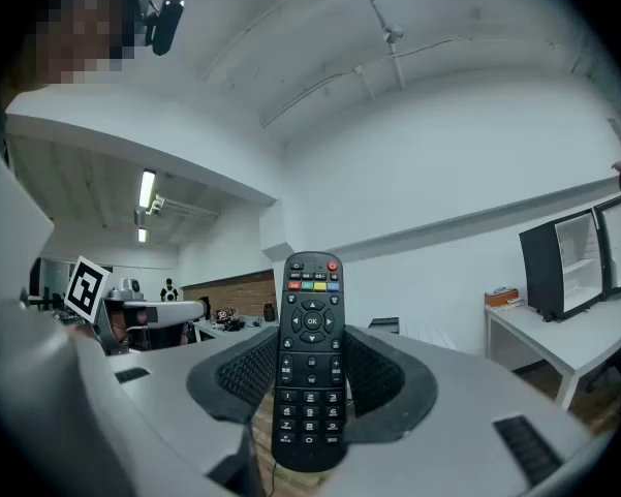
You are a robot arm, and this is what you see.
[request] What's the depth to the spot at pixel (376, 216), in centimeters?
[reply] The depth is 125.3 cm.
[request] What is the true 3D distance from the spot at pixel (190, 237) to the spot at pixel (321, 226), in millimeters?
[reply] That's roughly 4632 mm.
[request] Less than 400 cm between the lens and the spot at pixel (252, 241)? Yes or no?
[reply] yes
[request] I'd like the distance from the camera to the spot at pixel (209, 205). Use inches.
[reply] The depth is 120.7 in.
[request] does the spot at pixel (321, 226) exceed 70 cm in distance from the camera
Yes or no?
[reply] yes
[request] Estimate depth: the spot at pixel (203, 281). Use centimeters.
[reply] Around 323.9 cm.
